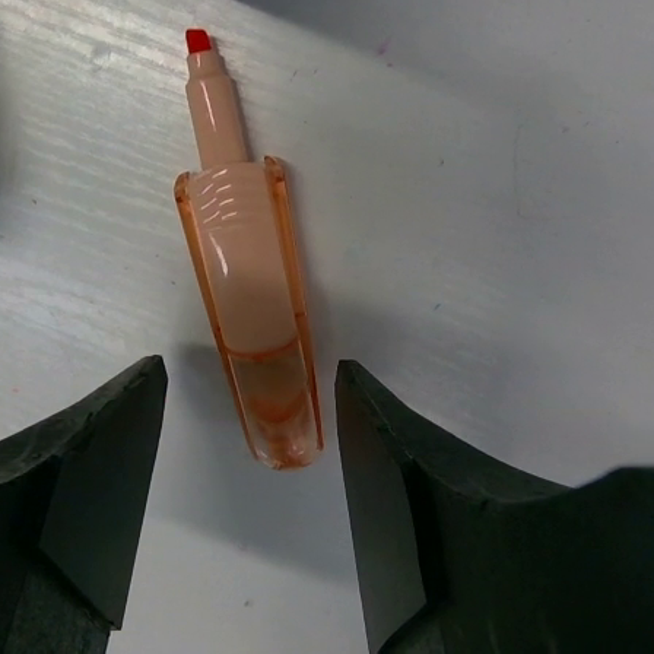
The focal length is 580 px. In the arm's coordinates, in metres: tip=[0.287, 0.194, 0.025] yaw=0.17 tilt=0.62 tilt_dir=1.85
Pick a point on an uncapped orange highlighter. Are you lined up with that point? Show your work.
Uncapped orange highlighter: pixel (245, 320)
Spot straight below the gripper: (247, 372)
Error right in the image ~ 0.000 m
Error up in the image ~ 0.015 m
Image right, in the arm's axes = (cos(yaw), sin(yaw)) = (cos(0.17), sin(0.17)) = (0.986, 0.169)
Image up, in the arm's axes = (-sin(yaw), cos(yaw)) = (-0.169, 0.986)
Move = error right * image right + error up * image up = 0.000 * (0.986, 0.169) + 0.015 * (-0.169, 0.986) = (-0.003, 0.015) m
Goal = tip + move = (0.287, 0.194) + (-0.003, 0.015) = (0.284, 0.209) m
Distance to move = sqrt((-0.003)**2 + 0.015**2) = 0.015 m
Lined up (within 0.02 m)? 0.015 < 0.02, so yes
